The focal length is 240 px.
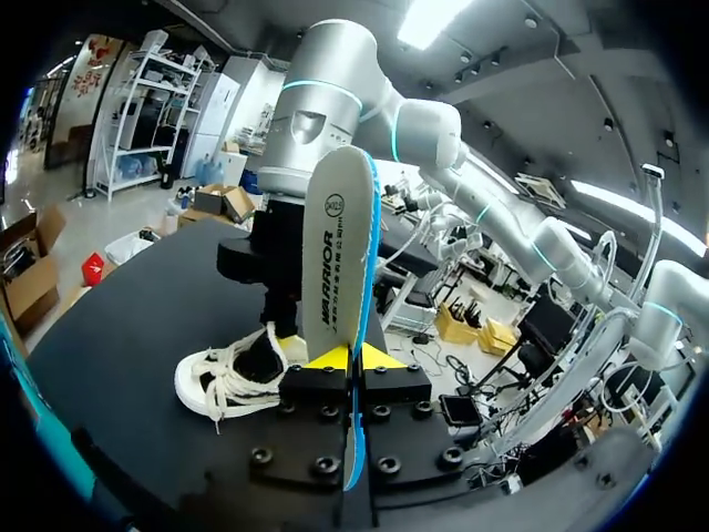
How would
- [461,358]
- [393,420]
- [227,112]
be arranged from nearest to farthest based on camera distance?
[393,420] < [461,358] < [227,112]

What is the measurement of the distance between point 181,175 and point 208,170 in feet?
1.890

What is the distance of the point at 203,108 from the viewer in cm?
261.4

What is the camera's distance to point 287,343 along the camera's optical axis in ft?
1.001

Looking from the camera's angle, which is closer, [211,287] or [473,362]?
[211,287]

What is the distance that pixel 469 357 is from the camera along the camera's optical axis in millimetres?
2098

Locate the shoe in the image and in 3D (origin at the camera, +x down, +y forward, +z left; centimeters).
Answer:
[234, 376], at (14.5, 23.8, 15.4)

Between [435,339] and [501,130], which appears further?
[501,130]

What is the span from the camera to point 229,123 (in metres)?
3.480

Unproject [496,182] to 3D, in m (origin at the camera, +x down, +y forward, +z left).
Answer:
(-2.036, 5.072, -3.637)

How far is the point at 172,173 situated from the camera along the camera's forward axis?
8.047ft

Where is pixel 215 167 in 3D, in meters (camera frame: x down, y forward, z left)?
(-1.431, 2.937, 2.184)

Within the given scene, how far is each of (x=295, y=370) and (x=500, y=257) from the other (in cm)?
641.0

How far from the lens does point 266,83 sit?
3.746 meters

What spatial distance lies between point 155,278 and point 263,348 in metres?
0.361

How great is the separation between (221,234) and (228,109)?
4350mm

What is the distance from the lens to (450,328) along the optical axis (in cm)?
216.9

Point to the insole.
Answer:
(337, 251)

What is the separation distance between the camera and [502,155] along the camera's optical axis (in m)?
4.200
